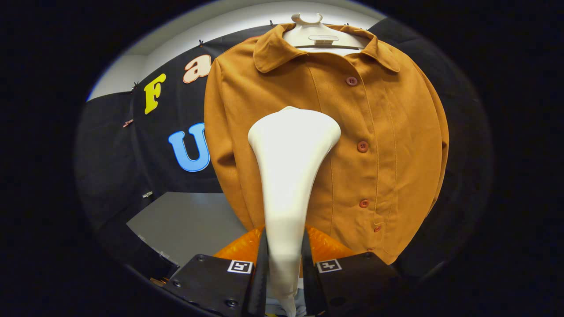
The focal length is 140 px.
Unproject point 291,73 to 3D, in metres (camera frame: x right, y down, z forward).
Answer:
(0.009, -0.141, 0.157)

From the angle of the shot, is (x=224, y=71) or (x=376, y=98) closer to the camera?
(x=376, y=98)

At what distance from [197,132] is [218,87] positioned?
26.85 inches

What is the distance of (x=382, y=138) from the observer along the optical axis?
16.4 cm

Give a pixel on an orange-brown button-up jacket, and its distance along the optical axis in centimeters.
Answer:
(379, 145), 16.8 centimeters

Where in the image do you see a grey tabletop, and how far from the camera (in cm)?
(185,224), 27.8 cm

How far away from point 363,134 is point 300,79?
118mm

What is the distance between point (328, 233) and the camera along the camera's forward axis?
220mm

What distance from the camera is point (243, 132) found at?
0.192 meters

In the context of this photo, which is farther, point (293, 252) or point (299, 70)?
point (299, 70)

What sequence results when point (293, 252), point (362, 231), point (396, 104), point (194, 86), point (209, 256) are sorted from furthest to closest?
point (194, 86) → point (362, 231) → point (396, 104) → point (293, 252) → point (209, 256)

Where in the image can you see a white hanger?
(317, 37)

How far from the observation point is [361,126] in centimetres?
16.6

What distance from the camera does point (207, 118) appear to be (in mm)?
197

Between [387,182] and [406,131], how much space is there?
0.096 m

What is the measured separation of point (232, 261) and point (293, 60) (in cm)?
24.8

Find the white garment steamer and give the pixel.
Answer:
(291, 149)

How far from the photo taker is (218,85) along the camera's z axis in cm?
18.3

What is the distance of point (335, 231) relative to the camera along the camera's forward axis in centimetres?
21.8

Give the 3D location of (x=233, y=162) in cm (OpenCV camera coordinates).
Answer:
(-7.8, -0.3, 20.8)

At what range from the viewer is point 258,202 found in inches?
8.29
